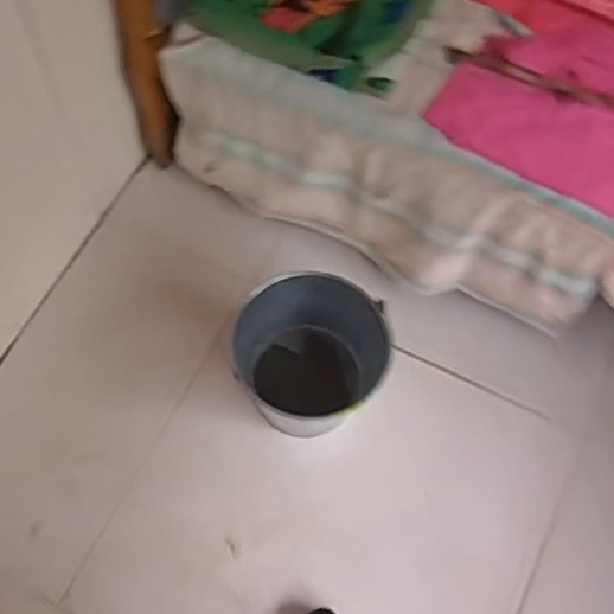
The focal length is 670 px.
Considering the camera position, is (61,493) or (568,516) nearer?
(61,493)

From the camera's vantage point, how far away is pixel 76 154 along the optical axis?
4.474 ft

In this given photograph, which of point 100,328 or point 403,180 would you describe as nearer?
point 403,180

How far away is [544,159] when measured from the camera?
1282 millimetres

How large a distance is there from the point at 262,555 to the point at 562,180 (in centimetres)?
89.4

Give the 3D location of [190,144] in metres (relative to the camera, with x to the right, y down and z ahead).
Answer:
(-0.262, -0.355, 1.546)

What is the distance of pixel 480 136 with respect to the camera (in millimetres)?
1287

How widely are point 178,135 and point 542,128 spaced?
2.512 feet

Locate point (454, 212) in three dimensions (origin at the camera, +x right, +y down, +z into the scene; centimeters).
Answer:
(27.1, -16.8, 129.6)

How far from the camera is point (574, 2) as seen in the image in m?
1.367

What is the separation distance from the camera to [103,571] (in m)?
1.236

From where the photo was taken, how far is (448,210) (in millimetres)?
1296

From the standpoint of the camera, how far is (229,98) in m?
1.383

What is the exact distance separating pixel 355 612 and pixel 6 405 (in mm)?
824

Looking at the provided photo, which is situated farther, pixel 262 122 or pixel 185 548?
pixel 262 122

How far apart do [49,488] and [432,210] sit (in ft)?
3.051

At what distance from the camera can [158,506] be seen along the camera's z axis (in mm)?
1293

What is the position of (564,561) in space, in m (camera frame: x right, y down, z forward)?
(0.544, 0.538, 1.385)

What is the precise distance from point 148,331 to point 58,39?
0.580m

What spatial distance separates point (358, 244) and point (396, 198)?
195 millimetres

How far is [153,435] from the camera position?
4.459ft
